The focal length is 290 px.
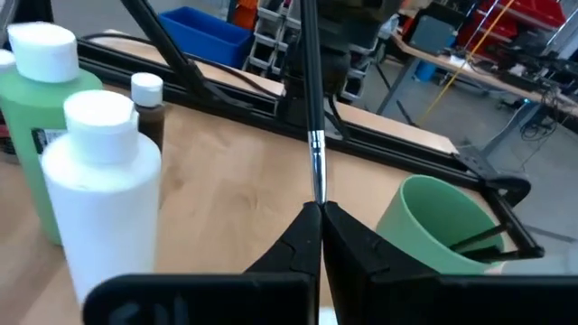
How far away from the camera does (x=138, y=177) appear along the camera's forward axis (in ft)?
0.451

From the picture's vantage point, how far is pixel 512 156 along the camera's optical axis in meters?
2.959

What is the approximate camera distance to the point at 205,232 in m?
0.282

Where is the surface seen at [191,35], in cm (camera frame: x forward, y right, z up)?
(180.7, -60.8, 79.8)

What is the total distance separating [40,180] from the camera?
18.5 cm

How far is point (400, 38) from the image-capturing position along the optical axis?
6.008 feet

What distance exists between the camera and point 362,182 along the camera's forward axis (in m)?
0.428

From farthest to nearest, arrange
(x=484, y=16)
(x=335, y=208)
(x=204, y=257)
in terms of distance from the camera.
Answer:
(x=484, y=16) → (x=204, y=257) → (x=335, y=208)

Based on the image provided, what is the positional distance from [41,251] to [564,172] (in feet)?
13.795

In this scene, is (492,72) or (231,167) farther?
(492,72)

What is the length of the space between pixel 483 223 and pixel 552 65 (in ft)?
9.959

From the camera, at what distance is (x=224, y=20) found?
2.094 metres

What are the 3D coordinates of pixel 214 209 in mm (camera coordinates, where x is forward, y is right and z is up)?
(306, -79, -47)

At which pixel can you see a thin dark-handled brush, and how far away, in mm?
[312, 99], 111 mm

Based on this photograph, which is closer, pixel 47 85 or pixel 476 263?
pixel 47 85

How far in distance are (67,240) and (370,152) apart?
1.337 feet

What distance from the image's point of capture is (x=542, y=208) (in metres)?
2.343

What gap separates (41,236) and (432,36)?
2.031 metres
